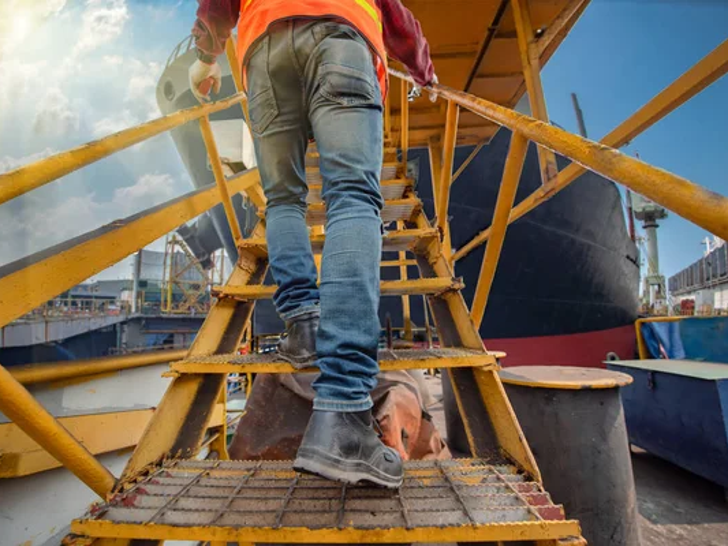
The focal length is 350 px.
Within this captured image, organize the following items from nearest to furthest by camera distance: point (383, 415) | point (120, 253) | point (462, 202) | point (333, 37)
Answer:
1. point (333, 37)
2. point (120, 253)
3. point (383, 415)
4. point (462, 202)

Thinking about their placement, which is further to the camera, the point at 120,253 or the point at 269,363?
the point at 120,253

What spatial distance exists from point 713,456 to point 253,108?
3599 mm

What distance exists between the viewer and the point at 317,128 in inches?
42.2

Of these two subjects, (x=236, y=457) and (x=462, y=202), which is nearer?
(x=236, y=457)

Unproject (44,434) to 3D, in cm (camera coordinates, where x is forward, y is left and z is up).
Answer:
(78, 75, -38)

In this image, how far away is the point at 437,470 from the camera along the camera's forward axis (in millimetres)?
1045

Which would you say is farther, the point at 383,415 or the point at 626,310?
the point at 626,310

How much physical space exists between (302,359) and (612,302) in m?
8.55

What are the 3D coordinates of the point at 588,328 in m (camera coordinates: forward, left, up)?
(7.22, -4.45, -1.11)

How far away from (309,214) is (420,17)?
1983mm

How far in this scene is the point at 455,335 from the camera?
152 cm

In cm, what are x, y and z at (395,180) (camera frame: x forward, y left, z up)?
(295, -25, 77)

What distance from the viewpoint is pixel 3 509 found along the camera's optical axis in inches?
54.3

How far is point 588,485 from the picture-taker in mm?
1925

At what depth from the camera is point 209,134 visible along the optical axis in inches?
80.1

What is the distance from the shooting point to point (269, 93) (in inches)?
46.1

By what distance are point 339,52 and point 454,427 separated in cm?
288

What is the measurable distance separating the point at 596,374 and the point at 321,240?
1810mm

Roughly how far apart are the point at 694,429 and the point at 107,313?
75.9ft

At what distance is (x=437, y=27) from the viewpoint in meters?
3.07

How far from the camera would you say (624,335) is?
7831 mm

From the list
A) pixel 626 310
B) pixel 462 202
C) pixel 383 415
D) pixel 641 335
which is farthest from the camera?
pixel 626 310
